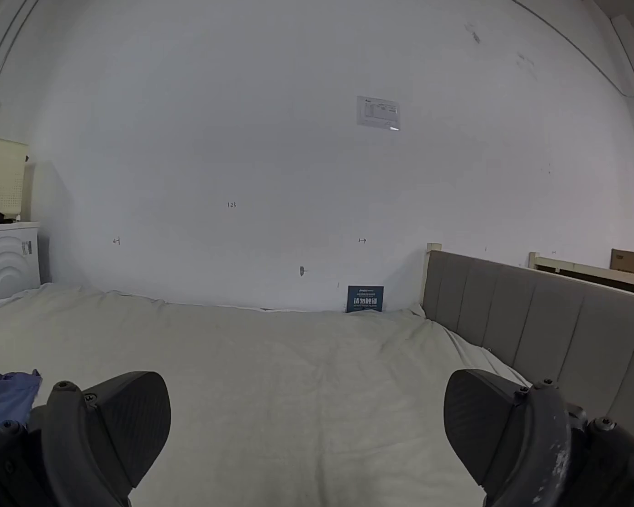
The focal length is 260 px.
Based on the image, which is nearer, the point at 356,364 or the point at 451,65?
the point at 356,364

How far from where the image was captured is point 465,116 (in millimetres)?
1170

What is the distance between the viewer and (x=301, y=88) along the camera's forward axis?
3.585 feet

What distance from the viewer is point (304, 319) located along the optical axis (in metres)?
1.031

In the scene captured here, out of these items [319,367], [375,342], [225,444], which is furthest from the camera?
[375,342]

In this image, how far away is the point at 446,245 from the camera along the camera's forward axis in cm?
123.3

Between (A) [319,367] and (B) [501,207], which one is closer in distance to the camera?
(A) [319,367]

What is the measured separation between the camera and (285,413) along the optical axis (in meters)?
0.463

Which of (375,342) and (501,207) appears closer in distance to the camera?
(375,342)

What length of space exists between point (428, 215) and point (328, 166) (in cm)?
54.7

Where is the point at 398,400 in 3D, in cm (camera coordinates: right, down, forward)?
(18.3, 33.0, 50.7)

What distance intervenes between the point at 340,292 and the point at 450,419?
1.138 m

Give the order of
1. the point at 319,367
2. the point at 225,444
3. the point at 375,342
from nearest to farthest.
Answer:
the point at 225,444 < the point at 319,367 < the point at 375,342

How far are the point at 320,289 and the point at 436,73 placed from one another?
134.9 centimetres

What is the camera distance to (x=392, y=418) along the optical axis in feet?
1.475

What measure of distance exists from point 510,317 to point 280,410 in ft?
2.075

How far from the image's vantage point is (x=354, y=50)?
1.083m

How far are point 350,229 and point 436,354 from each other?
0.674 m

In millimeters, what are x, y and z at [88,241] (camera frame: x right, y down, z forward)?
(-1268, -62, 1073)

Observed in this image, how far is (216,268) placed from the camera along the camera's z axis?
1.152 meters

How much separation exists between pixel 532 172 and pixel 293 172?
1.510 m

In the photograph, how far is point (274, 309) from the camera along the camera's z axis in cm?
119.5

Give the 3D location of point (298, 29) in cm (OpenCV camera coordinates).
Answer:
(-9.0, -119.0, 104.2)
